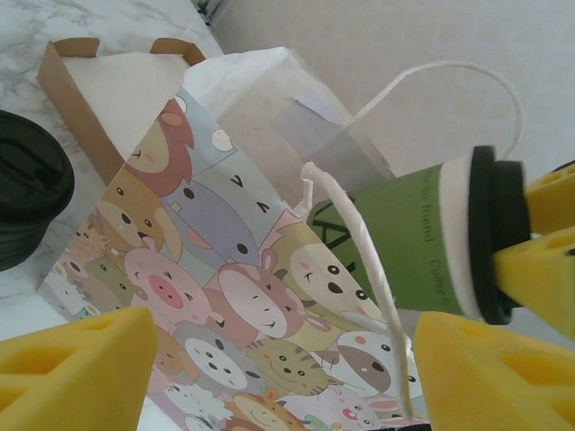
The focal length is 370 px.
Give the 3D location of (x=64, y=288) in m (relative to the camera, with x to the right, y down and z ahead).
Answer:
(-0.174, 0.057, 0.280)

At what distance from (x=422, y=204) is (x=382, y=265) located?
0.04 meters

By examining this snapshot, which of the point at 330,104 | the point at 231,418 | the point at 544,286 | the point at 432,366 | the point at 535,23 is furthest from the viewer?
the point at 535,23

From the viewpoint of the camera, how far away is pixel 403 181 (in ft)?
0.63

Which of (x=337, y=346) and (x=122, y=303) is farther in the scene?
(x=122, y=303)

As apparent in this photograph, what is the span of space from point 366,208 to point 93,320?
0.474ft

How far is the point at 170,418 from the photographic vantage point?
335mm

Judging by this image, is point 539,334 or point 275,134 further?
point 539,334

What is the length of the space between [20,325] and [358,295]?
285 millimetres

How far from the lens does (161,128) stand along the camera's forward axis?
155 mm

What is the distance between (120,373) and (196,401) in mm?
247

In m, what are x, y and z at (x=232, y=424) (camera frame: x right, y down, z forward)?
(-0.044, 0.166, 0.289)

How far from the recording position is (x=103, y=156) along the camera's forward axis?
1.234ft

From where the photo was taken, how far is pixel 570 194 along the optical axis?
19.4cm

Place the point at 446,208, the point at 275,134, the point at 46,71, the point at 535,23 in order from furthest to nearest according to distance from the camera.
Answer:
the point at 535,23, the point at 46,71, the point at 275,134, the point at 446,208

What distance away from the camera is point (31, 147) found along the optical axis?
0.25m

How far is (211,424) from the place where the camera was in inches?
12.11

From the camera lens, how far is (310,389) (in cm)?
21.9

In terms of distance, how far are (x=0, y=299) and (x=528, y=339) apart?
0.36 metres

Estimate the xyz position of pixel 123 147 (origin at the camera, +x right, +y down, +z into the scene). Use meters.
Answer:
(-0.179, -0.074, 0.393)

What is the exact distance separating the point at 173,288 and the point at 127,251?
0.04 meters

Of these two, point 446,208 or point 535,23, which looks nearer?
point 446,208

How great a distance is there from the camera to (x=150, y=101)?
1.462ft
